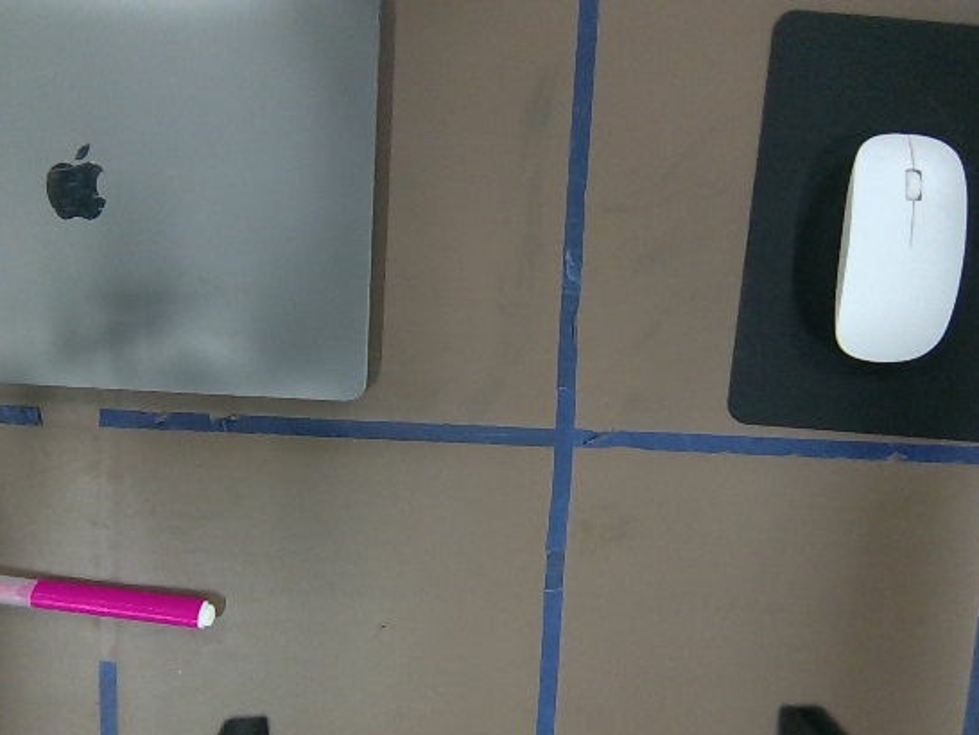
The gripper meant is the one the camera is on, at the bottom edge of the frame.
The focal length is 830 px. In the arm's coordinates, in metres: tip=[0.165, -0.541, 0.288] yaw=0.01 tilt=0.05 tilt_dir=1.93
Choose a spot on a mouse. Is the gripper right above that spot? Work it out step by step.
Mouse: at (906, 205)
Where the gripper would land: (491, 502)
Offset right in the picture ≈ 0.203 m
Offset up in the picture ≈ 0.146 m
Picture right, in the arm's axes = (cos(yaw), sin(yaw)) = (cos(0.01), sin(0.01)) = (1.000, 0.010)
Picture up, in the arm's axes = (-sin(yaw), cos(yaw)) = (-0.010, 1.000)
Move = offset right × picture right + offset up × picture up = 0.203 × (1.000, 0.010) + 0.146 × (-0.010, 1.000) = (0.202, 0.148) m
New position = tip + move = (0.165, -0.541) + (0.202, 0.148) = (0.367, -0.393) m
Length of the move = √(0.202² + 0.148²) = 0.250 m
Lined up (within 0.02 m)? 0.250 ≥ 0.02, so no
